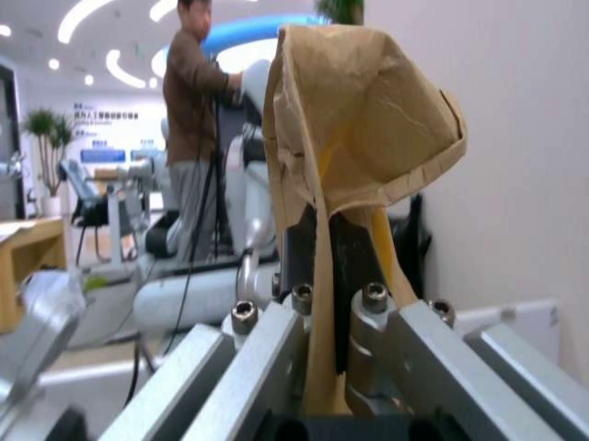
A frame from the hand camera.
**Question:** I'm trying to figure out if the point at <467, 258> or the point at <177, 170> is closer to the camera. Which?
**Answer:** The point at <467, 258> is the nearer one.

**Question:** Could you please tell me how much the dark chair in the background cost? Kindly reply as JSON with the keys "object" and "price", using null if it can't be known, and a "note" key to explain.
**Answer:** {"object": "dark chair", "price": null, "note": "The price can't be told from the photo."}

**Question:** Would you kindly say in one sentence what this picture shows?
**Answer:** It shows a close-up of a gripper holding crumpled brown paper, with a person and white robotic equipment in a bright room behind it.

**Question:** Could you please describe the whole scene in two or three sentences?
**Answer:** In the foreground, a metal gripper holds up a crumpled piece of brown paper that looks like a bag. Behind it, a person in a brown top stands beside white robotic equipment in a bright indoor space. There are also green plants, wooden furniture, curved ceiling lights and a wall with writing on it in the background.

